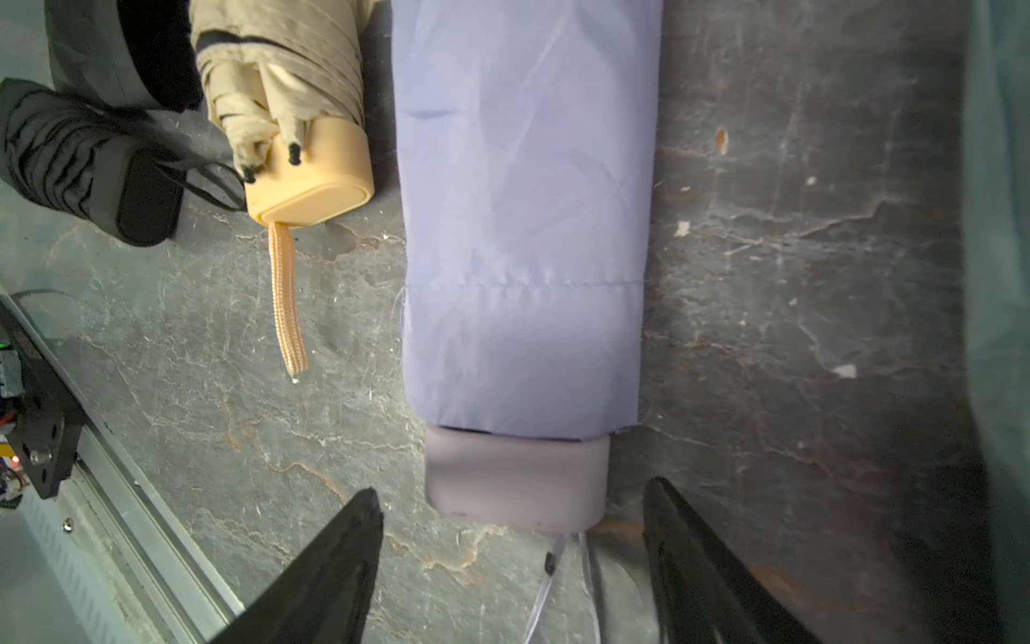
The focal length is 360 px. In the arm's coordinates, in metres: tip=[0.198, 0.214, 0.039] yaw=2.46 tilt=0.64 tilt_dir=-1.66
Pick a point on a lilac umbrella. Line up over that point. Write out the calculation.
Lilac umbrella: at (515, 473)
Spot straight below the gripper: (516, 508)
Offset right in the picture ~ -0.001 m
Offset up in the picture ~ 0.009 m
Picture right, in the arm's axes = (cos(yaw), sin(yaw)) = (cos(2.46), sin(2.46)) = (-0.777, 0.630)
Picture up, in the arm's axes = (-sin(yaw), cos(yaw)) = (-0.630, -0.777)
Move = offset right * picture right + offset up * picture up = -0.001 * (-0.777, 0.630) + 0.009 * (-0.630, -0.777) = (-0.005, -0.008) m
Target = tip + move = (0.198, 0.214) + (-0.005, -0.008) = (0.193, 0.206) m
Distance to move = sqrt((-0.005)**2 + (-0.008)**2) = 0.009 m
Lined up to begin with (within 0.02 m)? 0.009 < 0.02, so yes
